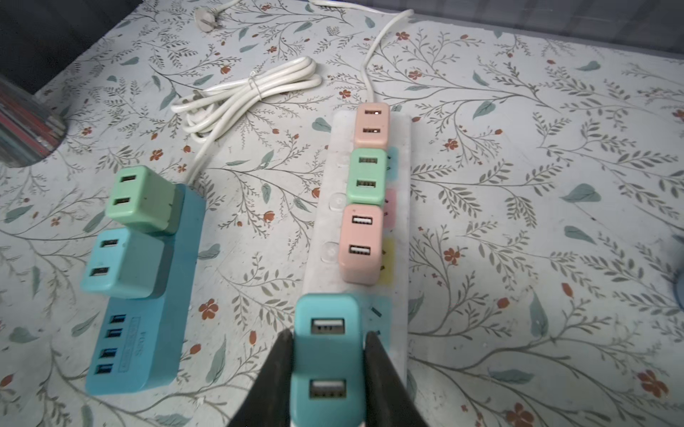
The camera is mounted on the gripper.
(1) Distance from camera: which is greater, the white power strip @ (323, 237) or the teal plug @ (328, 357)?
Solution: The white power strip
(2) what is distance of the pink plug @ (371, 124) to the camera
Solution: 7.1 inches
(3) Of the green plug @ (366, 175) and the surface at (510, 259), which is a longer way from the camera?
Solution: The surface at (510, 259)
